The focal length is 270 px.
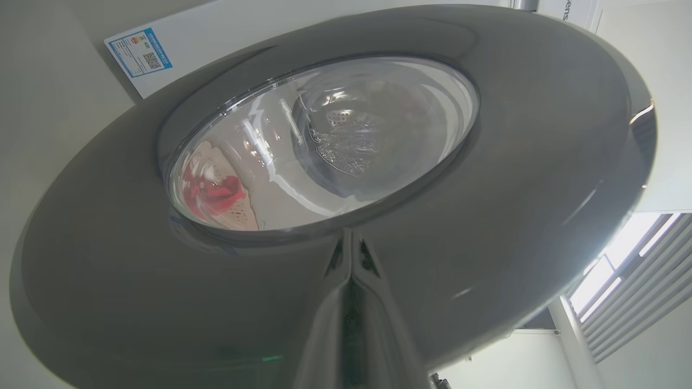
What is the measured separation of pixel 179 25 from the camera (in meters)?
0.363

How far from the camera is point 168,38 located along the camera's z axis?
37.4 cm

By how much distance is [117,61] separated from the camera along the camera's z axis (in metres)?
0.395

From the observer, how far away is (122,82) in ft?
1.372

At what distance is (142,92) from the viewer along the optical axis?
42.9 centimetres

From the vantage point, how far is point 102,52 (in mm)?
385

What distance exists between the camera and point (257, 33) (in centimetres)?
33.9
